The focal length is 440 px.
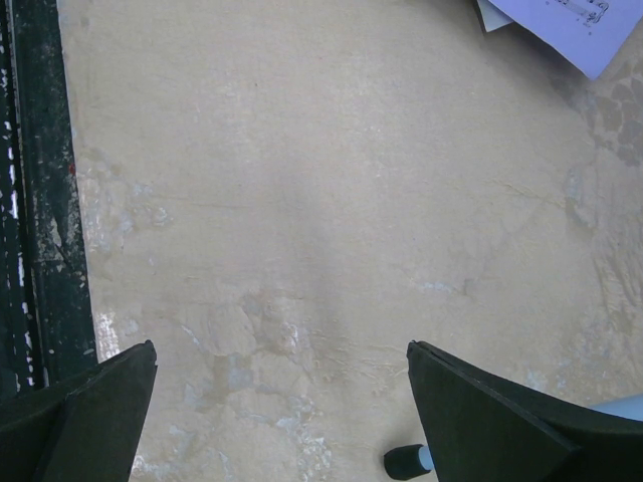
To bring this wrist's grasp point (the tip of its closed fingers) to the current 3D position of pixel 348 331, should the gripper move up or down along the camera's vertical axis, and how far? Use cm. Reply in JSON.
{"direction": "down", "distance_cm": 2.4}

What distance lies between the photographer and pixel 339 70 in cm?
33.0

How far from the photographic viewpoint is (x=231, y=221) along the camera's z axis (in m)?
0.299

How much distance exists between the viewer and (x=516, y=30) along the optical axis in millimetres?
359

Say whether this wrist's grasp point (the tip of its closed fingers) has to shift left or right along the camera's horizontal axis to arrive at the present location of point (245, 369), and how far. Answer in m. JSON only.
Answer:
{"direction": "left", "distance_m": 0.037}

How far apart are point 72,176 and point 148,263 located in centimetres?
8.4

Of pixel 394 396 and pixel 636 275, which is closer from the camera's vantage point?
pixel 394 396

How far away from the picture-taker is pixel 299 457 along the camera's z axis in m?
0.280

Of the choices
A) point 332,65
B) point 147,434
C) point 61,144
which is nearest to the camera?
point 147,434

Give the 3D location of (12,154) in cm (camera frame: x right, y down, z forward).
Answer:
(-21.2, -6.0, 28.2)

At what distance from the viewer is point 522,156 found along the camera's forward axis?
13.43 inches

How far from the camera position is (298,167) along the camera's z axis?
31.3 centimetres

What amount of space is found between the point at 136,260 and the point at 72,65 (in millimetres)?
151

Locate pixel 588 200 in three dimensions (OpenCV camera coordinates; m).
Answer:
(0.200, -0.031, 0.343)

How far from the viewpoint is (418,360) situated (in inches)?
5.40

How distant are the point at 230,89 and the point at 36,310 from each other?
0.665 feet

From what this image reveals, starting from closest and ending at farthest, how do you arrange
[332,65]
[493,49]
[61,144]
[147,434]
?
1. [147,434]
2. [61,144]
3. [332,65]
4. [493,49]

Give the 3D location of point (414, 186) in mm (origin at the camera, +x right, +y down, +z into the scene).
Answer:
(67, -40, 324)

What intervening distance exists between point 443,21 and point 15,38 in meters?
0.323

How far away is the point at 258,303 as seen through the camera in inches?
11.52

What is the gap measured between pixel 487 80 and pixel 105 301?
1.064ft

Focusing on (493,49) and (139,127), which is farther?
(493,49)

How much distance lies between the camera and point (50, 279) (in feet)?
0.915

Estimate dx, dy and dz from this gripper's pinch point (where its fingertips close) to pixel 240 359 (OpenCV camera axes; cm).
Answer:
(-4.0, 4.1, 14.0)

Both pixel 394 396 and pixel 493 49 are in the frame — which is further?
pixel 493 49

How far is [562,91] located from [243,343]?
0.311m

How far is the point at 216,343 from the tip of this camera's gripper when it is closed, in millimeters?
153
